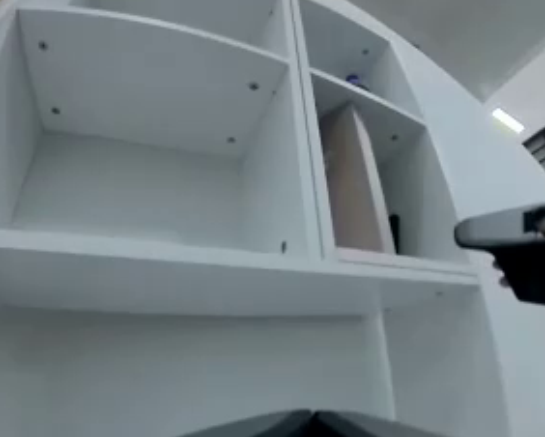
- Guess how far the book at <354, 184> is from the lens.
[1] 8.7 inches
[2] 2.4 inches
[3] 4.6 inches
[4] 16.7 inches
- 4
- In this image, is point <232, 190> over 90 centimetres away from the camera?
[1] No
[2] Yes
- 1
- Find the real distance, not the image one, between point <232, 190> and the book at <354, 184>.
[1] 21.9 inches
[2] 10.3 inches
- 2
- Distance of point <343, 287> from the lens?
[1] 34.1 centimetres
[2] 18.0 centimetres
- 1
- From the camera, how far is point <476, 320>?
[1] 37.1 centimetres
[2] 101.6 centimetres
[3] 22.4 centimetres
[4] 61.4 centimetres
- 1
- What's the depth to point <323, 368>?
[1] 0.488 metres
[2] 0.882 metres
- 1
